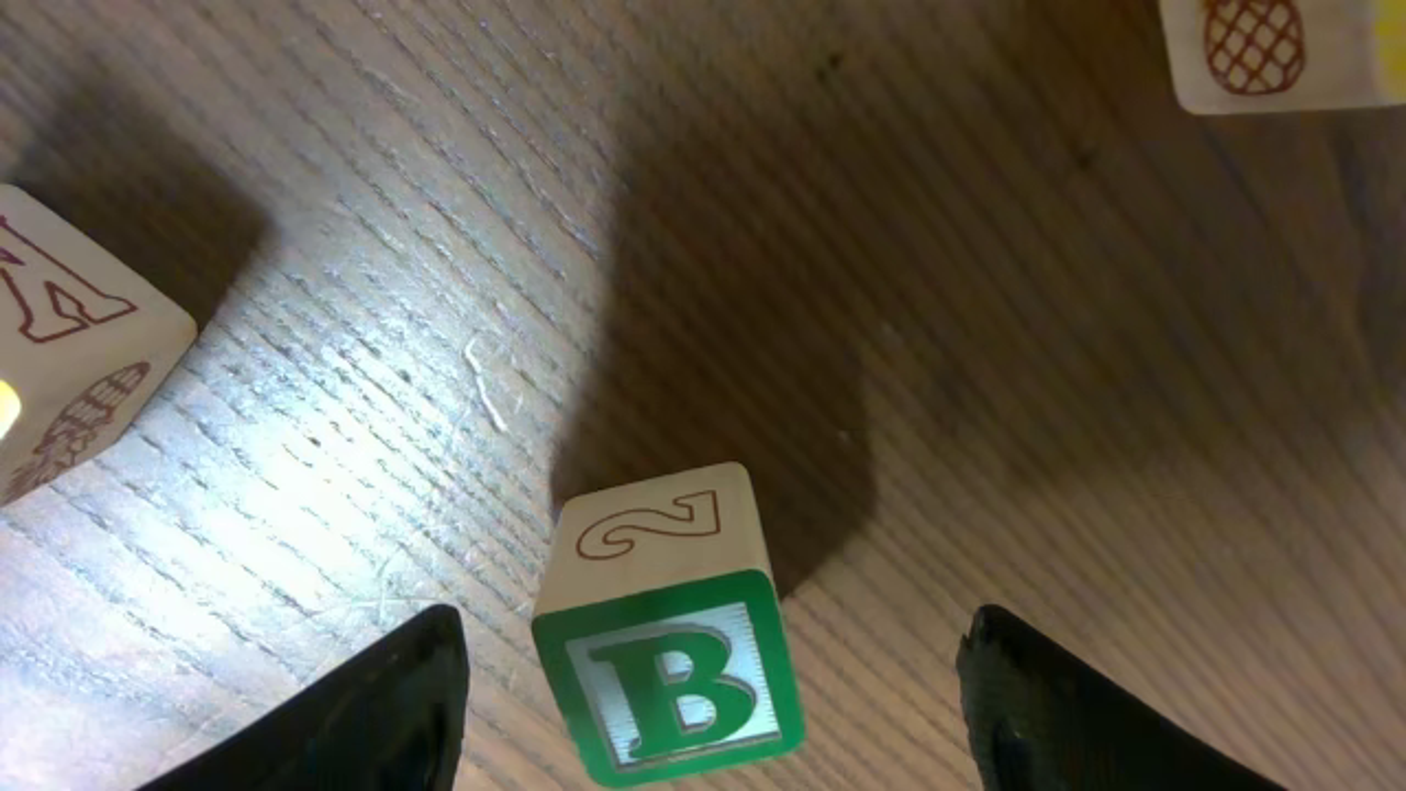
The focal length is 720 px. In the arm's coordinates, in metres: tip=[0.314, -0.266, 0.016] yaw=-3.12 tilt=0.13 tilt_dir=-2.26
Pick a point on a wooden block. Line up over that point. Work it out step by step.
Wooden block: pixel (1270, 56)
Where the gripper would land: (701, 648)
Error right in the picture ≈ 0.066 m
Error up in the picture ≈ 0.074 m
Picture right, in the arm's axes = (cos(yaw), sin(yaw)) = (cos(-3.12), sin(-3.12)) = (-1.000, -0.022)
Picture up, in the arm's axes = (-sin(yaw), cos(yaw)) = (0.022, -1.000)
Move = error right * picture right + error up * picture up = 0.066 * (-1.000, -0.022) + 0.074 * (0.022, -1.000) = (-0.064, -0.075) m
New position = tip + move = (0.314, -0.266) + (-0.064, -0.075) = (0.250, -0.341) m
Length of the move = sqrt((-0.064)^2 + (-0.075)^2) = 0.099 m
Lined up before moving (within 0.02 m)? 0.099 >= 0.02, so no
